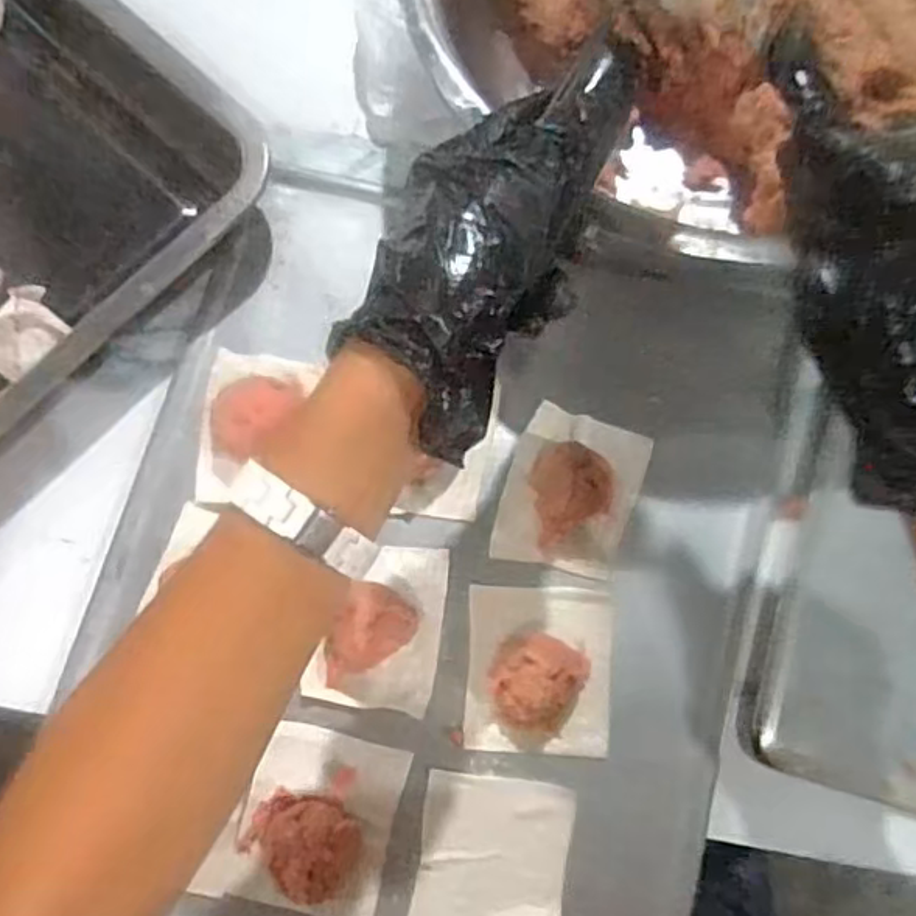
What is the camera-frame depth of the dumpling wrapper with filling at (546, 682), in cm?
43.5
